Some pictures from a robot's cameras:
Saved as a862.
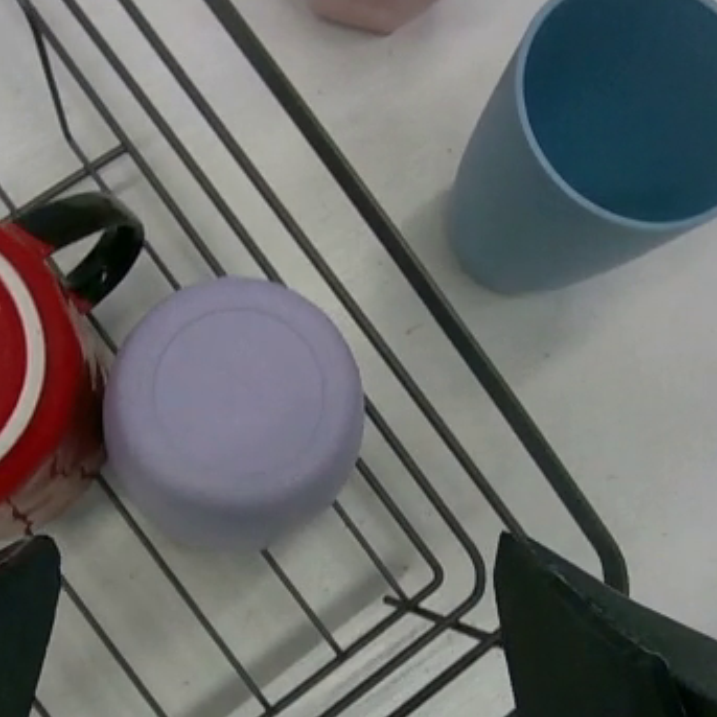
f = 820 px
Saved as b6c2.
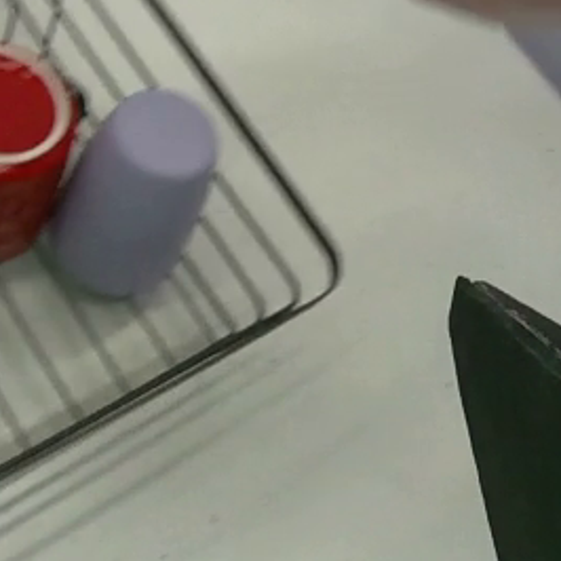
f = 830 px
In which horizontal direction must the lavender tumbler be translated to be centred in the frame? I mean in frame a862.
right
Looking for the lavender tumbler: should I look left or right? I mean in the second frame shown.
left
